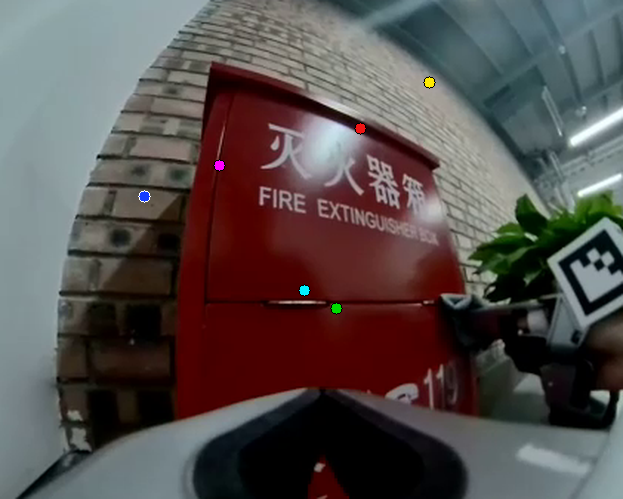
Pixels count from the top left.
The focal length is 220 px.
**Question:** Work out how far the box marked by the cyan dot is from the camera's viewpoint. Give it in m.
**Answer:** 0.165

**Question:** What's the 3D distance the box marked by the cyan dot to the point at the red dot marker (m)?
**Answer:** 0.234

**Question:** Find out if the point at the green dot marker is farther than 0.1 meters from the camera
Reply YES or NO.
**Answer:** YES

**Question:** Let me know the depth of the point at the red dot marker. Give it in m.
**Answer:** 0.278

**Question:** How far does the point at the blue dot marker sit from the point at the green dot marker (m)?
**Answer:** 0.356

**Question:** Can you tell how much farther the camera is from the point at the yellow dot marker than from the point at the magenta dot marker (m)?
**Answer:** 1.228

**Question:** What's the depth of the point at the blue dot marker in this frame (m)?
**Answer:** 0.316

